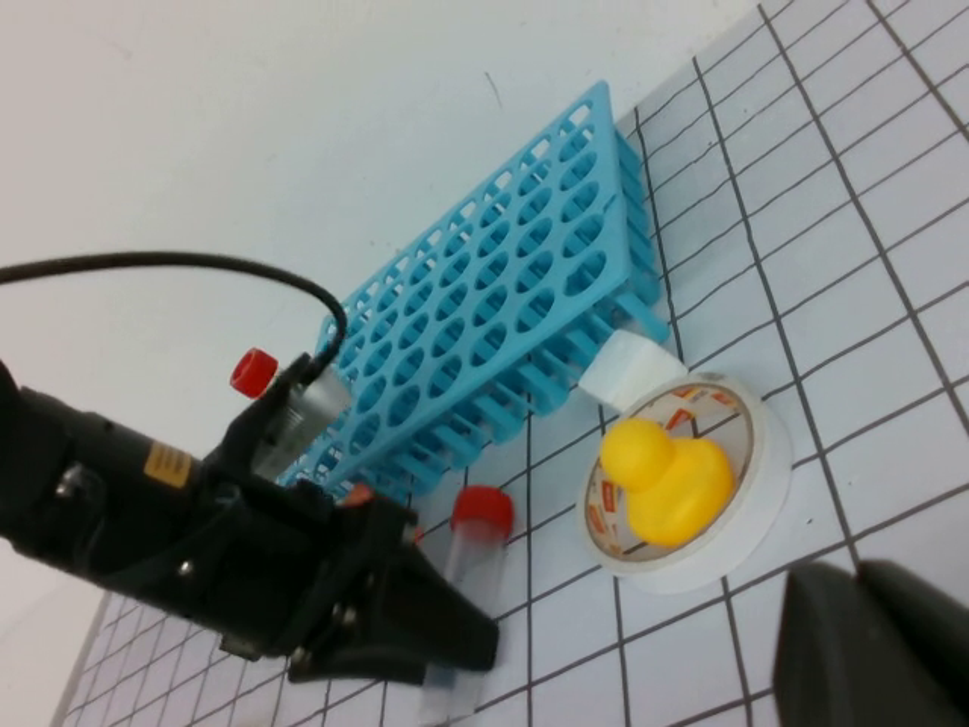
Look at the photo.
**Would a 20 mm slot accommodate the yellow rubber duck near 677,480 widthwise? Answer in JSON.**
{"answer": false}

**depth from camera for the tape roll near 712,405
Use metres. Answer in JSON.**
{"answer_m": 0.370}

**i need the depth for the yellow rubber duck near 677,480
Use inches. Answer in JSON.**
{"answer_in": 13.2}

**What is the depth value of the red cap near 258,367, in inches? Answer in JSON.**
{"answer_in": 20.3}

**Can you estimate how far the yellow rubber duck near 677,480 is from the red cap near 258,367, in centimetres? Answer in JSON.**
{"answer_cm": 26.9}

